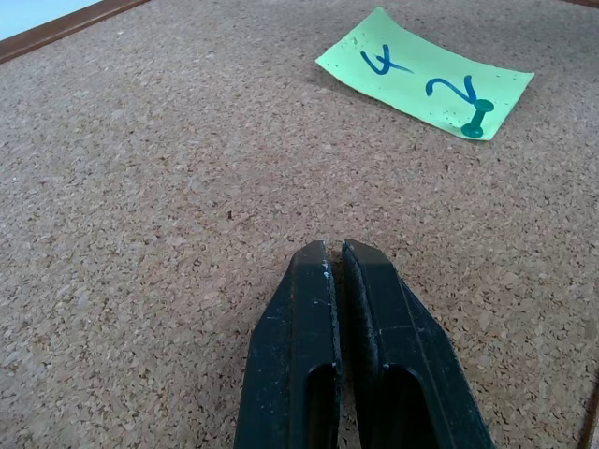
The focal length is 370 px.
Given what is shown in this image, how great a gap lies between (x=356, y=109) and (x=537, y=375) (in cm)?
10.9

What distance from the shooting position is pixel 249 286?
0.341ft

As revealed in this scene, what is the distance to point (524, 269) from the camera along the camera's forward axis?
4.15 inches

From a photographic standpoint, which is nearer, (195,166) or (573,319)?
(573,319)

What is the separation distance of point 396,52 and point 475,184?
3.02 inches

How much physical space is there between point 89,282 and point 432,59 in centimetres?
16.2

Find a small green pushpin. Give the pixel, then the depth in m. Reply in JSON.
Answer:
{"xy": [475, 119], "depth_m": 0.143}

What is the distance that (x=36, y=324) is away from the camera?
9.9 centimetres

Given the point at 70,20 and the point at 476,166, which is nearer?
the point at 476,166

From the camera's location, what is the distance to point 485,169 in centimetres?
12.8

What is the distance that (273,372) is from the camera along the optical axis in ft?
0.205

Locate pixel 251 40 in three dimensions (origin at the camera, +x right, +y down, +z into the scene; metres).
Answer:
(-0.024, -0.095, 0.187)

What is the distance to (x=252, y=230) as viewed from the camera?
11.5cm

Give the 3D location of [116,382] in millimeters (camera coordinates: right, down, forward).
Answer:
(-45, 38, 90)

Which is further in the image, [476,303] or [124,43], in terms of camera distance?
[124,43]

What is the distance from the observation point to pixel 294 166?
0.131 m

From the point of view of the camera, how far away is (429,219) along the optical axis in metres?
0.116

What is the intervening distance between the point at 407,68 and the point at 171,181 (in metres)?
0.111
